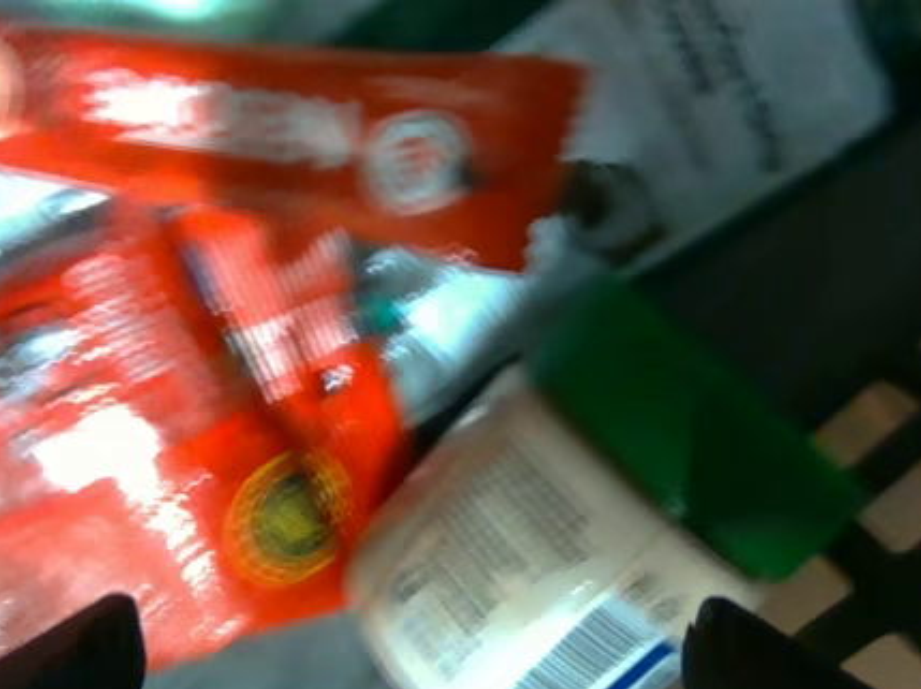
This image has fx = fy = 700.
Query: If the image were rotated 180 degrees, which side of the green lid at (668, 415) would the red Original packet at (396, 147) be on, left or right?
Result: right
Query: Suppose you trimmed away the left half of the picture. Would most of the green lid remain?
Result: yes
